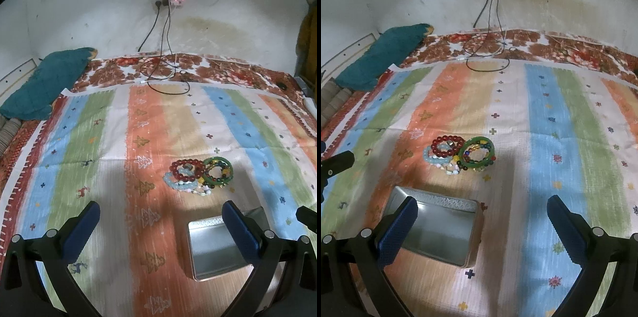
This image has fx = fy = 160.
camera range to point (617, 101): 400 mm
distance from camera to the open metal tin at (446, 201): 234 mm
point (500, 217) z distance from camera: 253 mm
